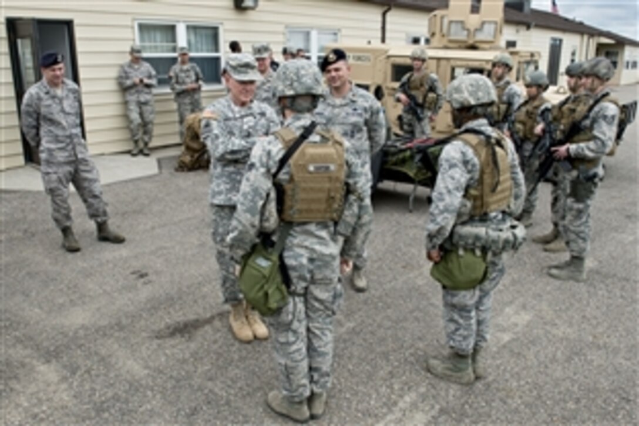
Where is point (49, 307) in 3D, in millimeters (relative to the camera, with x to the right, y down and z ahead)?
(-2058, 715, 4230)

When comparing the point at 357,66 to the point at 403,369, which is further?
the point at 357,66

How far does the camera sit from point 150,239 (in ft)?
18.7

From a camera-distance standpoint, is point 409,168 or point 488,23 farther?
point 488,23

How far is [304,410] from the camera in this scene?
2.94 m

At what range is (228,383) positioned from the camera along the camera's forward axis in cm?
330

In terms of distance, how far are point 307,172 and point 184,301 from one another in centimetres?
225

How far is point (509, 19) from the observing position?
20422 millimetres

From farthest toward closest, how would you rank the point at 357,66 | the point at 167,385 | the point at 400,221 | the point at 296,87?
the point at 357,66 → the point at 400,221 → the point at 167,385 → the point at 296,87

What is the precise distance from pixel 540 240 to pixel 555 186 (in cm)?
64

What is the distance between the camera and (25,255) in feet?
17.1

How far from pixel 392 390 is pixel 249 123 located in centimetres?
181

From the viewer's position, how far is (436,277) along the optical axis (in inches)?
123

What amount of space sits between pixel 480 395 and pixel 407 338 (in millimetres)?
723

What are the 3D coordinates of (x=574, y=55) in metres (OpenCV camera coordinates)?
(12.72, -7.84, 27.70)

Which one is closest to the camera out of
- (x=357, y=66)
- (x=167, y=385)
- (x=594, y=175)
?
(x=167, y=385)

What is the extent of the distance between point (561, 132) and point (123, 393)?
13.9 feet

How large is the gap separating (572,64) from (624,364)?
2840mm

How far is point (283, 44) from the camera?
11.9 m

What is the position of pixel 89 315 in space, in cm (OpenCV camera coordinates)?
(-170, 75, 411)

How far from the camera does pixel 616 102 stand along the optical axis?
4.67 m

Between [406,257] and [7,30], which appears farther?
[7,30]

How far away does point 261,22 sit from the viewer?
441 inches
